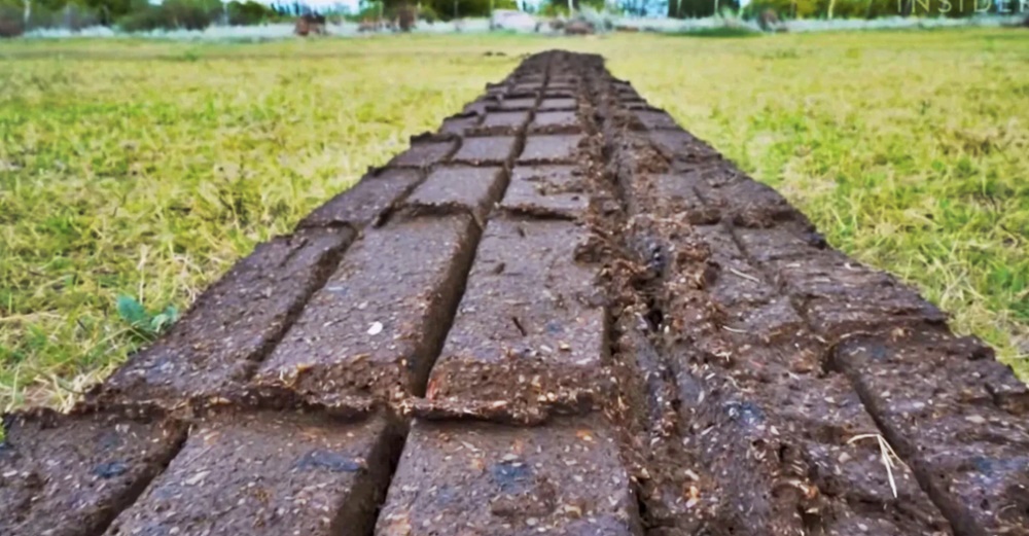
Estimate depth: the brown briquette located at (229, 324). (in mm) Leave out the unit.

1060

